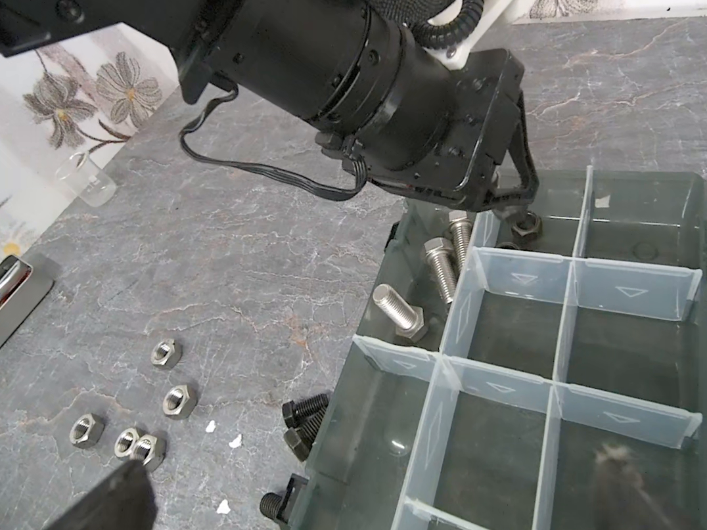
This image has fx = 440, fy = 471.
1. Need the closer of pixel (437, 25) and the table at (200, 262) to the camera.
pixel (437, 25)
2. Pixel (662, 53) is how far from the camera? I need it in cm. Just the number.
38.8
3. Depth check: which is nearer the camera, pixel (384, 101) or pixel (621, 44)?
pixel (384, 101)
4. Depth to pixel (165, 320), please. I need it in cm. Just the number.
46.4
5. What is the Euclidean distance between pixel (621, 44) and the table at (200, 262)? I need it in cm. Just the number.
47.4
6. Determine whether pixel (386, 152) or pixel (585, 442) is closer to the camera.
pixel (386, 152)
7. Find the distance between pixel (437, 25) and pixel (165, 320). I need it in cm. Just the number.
38.4
